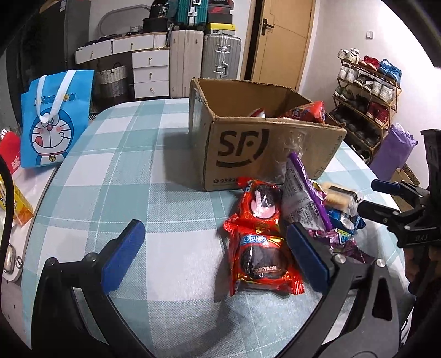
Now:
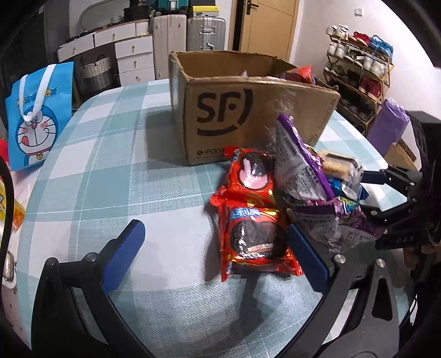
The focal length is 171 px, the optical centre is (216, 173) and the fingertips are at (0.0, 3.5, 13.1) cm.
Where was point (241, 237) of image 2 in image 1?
[249, 260]
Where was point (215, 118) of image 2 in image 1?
[234, 152]
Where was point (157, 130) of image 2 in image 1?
[174, 153]
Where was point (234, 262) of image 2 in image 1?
[243, 280]
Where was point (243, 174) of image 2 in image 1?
[254, 204]
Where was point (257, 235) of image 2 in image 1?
[263, 259]
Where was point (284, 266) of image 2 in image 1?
[283, 286]
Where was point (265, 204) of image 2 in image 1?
[271, 232]
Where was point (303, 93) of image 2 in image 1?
[313, 132]
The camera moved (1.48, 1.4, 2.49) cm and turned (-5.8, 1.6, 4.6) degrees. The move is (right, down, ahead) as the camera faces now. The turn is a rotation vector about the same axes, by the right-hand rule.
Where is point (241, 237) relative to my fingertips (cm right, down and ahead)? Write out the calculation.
Match in image 1: (249, 260)
Lens distortion: too large to triangulate
Depth ~ 14.3 cm
Right of the camera ~ 2.2 cm
Down from the camera ~ 5.7 cm
Offset = (right, down, depth) - fingertips = (2.2, 5.7, 14.3) - (0.0, 3.5, 13.1) = (2.2, 2.2, 1.2) cm
Between the fingers? no
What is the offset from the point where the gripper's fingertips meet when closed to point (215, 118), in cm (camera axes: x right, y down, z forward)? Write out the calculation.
Match in image 1: (234, 152)
Lens distortion: too large to triangulate
Depth ~ 19.5 cm
Right of the camera ~ -0.1 cm
Down from the camera ~ -6.5 cm
Offset = (right, down, depth) - fingertips = (-0.1, -6.5, 19.5) - (0.0, 3.5, 13.1) = (-0.1, -10.0, 6.4) cm
Between the fingers? no
